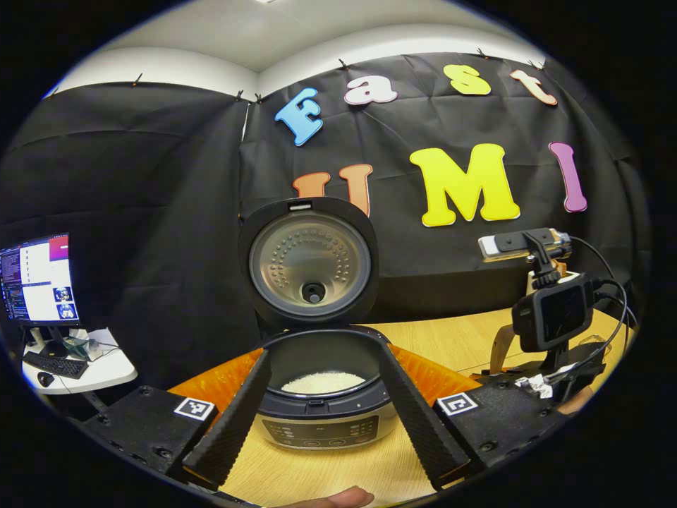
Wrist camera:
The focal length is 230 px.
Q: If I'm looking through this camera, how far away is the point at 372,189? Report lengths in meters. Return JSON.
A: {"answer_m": 0.740}
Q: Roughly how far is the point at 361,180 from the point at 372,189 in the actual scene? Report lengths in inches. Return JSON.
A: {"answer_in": 2.3}
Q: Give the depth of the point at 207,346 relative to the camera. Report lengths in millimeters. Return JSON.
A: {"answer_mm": 748}
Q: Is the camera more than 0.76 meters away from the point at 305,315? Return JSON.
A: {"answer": false}
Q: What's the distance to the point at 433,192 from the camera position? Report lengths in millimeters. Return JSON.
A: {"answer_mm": 642}
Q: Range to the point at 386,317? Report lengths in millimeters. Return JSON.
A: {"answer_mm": 745}
